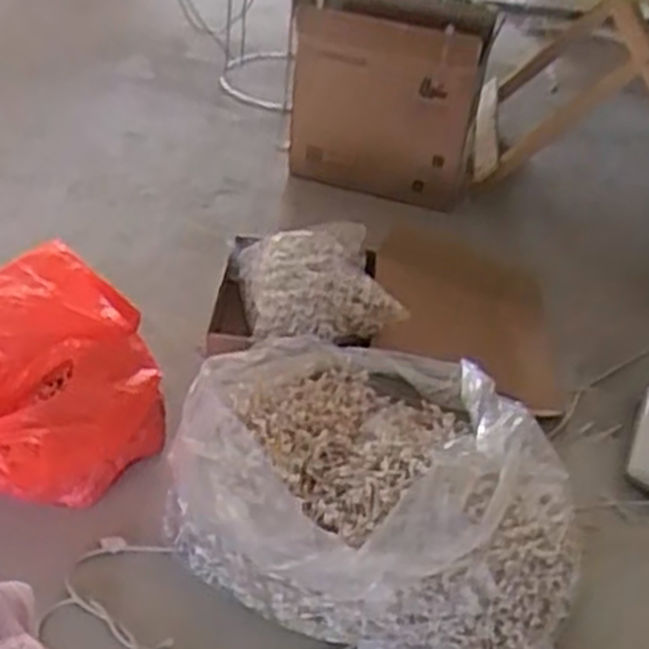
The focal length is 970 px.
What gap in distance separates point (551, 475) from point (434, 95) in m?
1.07

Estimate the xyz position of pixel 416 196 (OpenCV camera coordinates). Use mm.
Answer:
(217, -300, 2313)

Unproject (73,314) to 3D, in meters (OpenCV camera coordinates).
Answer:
(-0.363, -0.014, 1.393)

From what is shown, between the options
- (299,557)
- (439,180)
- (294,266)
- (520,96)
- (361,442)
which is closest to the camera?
(299,557)

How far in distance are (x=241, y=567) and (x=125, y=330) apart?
0.44m

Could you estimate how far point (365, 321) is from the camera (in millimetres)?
1590

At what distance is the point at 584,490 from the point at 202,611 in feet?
1.91

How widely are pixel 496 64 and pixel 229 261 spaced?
4.101 feet

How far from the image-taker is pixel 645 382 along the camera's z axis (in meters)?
1.68

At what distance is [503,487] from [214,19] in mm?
1696

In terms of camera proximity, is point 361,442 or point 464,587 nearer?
point 464,587

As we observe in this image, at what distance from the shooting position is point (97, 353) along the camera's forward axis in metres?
1.38

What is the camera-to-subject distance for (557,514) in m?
1.19

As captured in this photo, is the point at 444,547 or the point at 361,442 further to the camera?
the point at 361,442

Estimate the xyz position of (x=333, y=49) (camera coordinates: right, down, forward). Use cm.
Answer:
(1.8, -61.3, 221.7)

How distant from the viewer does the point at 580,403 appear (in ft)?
5.31

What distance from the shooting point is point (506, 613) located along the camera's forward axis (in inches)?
45.25

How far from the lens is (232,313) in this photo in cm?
168.6

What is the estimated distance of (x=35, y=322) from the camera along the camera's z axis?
4.438ft

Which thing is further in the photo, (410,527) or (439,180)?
(439,180)

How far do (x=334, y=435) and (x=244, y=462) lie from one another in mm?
162

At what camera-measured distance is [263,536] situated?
1.12 meters

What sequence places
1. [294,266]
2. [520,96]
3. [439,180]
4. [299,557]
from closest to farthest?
[299,557], [294,266], [439,180], [520,96]
